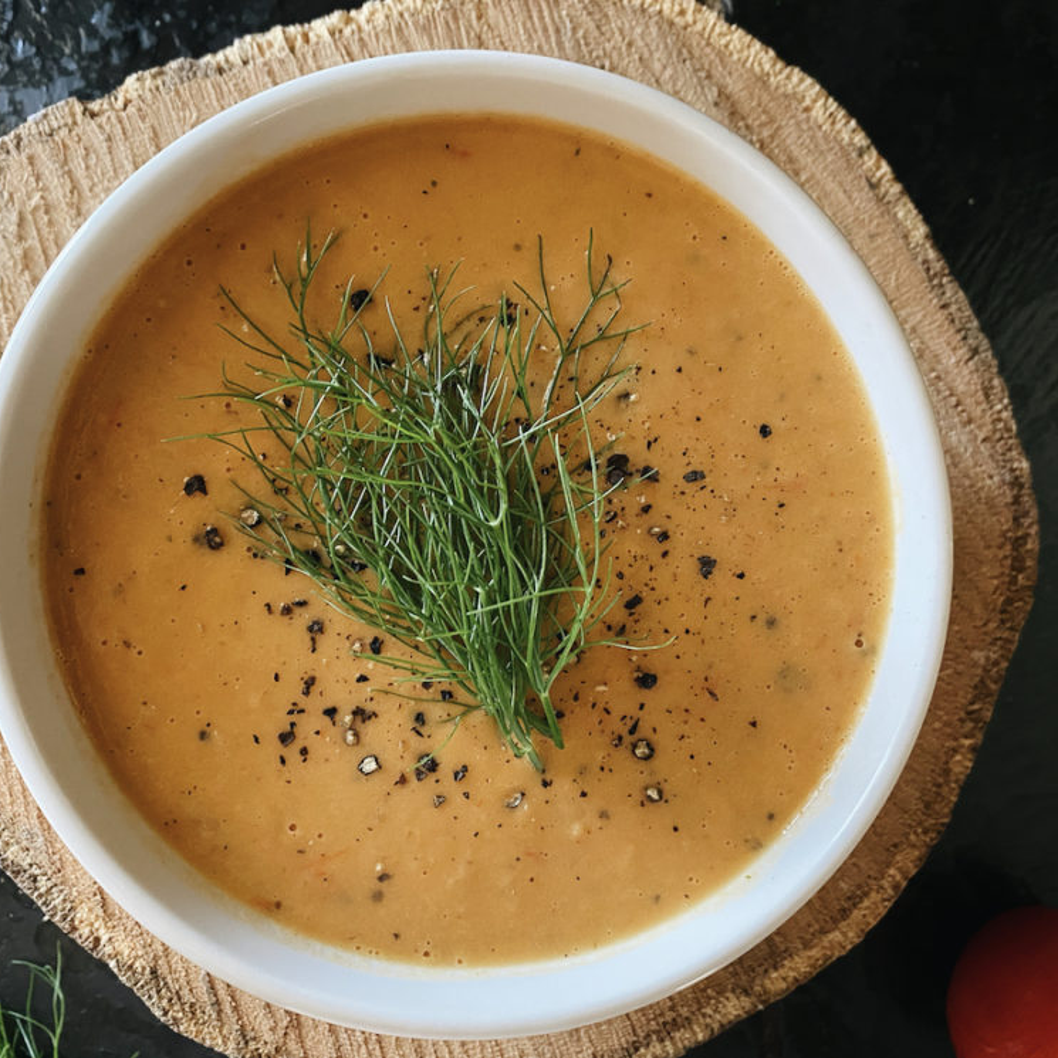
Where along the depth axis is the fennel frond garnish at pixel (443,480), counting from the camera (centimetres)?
26.6 centimetres
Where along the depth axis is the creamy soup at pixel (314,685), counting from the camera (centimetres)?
26.6 centimetres
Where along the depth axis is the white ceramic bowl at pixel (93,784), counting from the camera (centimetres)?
26.8 centimetres
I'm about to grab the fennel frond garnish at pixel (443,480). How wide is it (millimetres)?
63 millimetres
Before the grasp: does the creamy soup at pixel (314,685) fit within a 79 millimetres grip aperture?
no
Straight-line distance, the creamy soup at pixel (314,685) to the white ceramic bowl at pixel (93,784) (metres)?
0.040 metres
